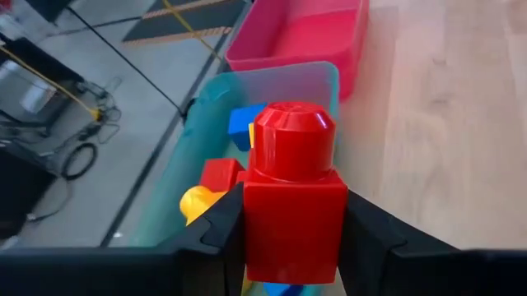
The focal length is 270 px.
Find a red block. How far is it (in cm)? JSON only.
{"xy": [295, 189], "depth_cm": 8.1}
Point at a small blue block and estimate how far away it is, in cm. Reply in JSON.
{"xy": [244, 114], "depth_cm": 25.9}
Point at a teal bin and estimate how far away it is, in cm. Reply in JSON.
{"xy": [305, 82], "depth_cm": 23.5}
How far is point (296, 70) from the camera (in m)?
0.231
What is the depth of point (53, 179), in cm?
180.6
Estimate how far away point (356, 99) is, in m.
0.266
